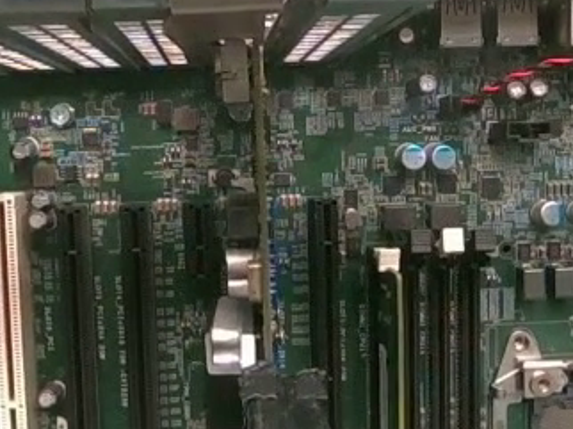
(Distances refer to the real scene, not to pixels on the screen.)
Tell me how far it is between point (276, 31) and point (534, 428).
~16.8cm

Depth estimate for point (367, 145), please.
~23.3cm

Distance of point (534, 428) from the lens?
~24.5cm

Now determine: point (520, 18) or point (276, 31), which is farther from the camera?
Point (520, 18)

